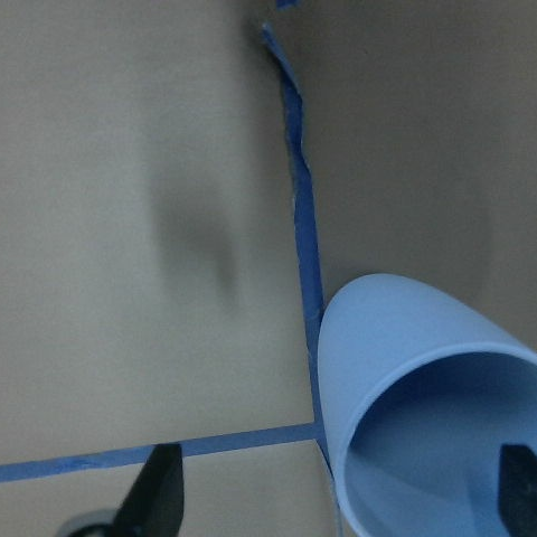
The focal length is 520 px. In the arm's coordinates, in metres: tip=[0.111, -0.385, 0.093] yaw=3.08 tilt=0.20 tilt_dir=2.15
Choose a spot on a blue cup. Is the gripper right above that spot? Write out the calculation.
Blue cup: at (395, 441)
Going straight down, the gripper lands at: (337, 456)
Gap right in the picture ≈ 0.036 m
Gap up in the picture ≈ -0.033 m (measured in the arm's xy plane; from this camera angle, the point appears above the landing spot)
Picture right, in the arm's axes = (cos(yaw), sin(yaw)) = (cos(3.08), sin(3.08)) = (-0.998, 0.062)
Picture up, in the arm's axes = (-sin(yaw), cos(yaw)) = (-0.062, -0.998)
Move = gap right × picture right + gap up × picture up = 0.036 × (-0.998, 0.062) + (-0.033) × (-0.062, -0.998) = (-0.034, 0.035) m
New position = tip + move = (0.111, -0.385) + (-0.034, 0.035) = (0.077, -0.350) m
Distance to move = √((-0.034)² + 0.035²) = 0.049 m
Lined up (within 0.02 m)? 0.049 ≥ 0.02, so no
